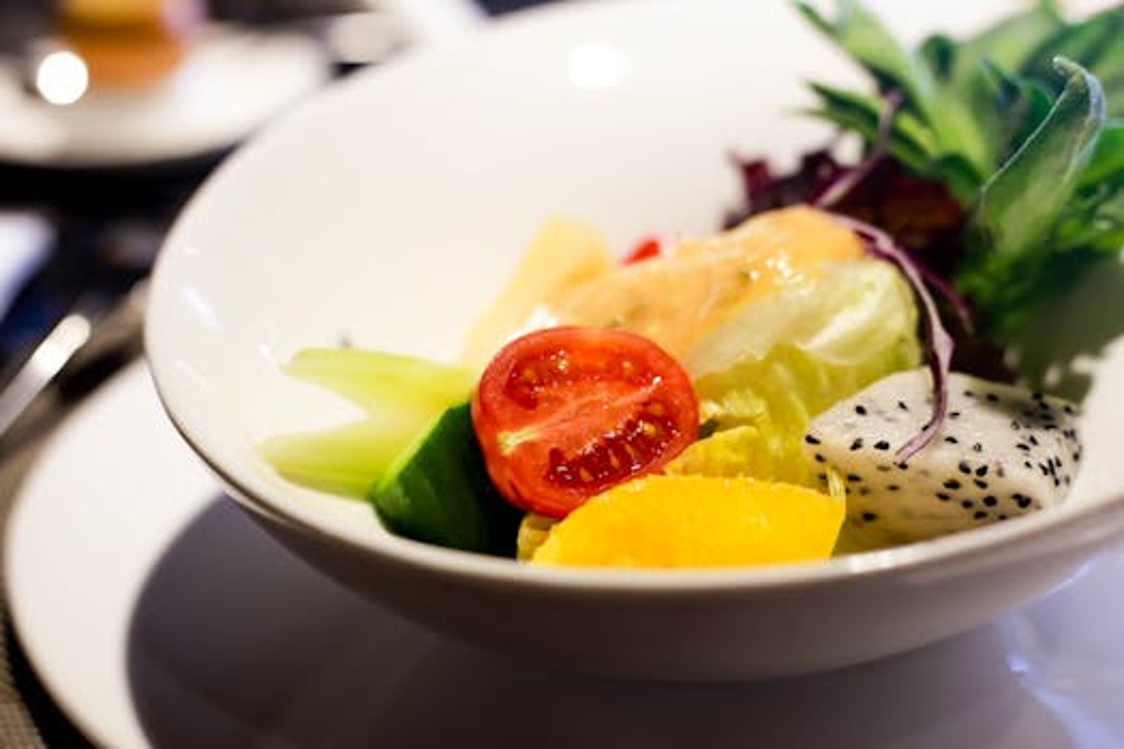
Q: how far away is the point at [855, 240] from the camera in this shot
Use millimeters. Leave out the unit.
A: 342
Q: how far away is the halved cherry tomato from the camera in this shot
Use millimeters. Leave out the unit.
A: 300
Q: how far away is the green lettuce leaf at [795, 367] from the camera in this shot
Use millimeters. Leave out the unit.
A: 317
